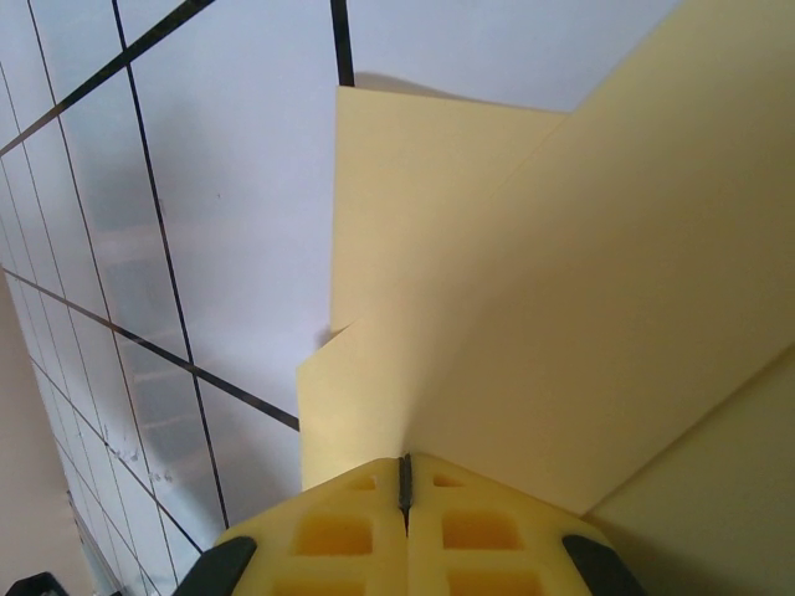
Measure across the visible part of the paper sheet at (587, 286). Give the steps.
Real span ≈ 3.7 cm
Opposite edges: (496, 184), (702, 416)
Span in pixels = sqrt((702 - 496)^2 + (416 - 184)^2) = 310 px
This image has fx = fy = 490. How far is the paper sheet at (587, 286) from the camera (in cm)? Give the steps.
Depth = focal length * real span / span in pixels = 490 * 3.7 / 310 = 5.8 cm
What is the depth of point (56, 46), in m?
0.19
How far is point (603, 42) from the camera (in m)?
0.05
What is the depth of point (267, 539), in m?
0.06
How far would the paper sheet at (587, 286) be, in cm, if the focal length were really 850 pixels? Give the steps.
Depth = focal length * real span / span in pixels = 850 * 3.7 / 310 = 10.1 cm
